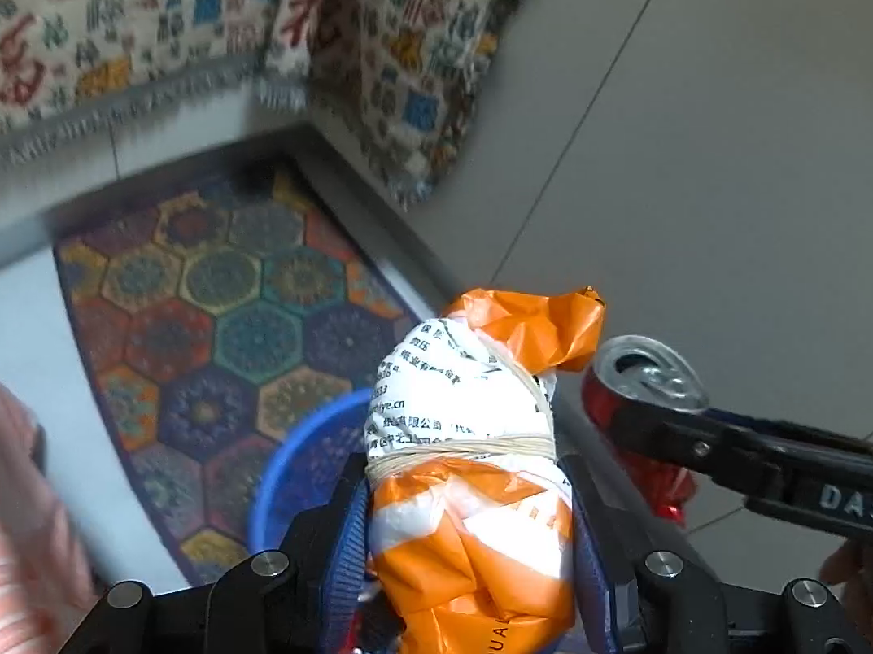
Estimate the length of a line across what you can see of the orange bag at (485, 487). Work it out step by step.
Physical size ≈ 4.2 cm
Endpoints: (370, 476), (570, 496)
Size in the image = sqrt((570 - 370)^2 + (496 - 476)^2) = 201 px
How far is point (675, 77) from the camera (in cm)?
35.8
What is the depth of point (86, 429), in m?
0.494
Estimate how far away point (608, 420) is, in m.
0.158
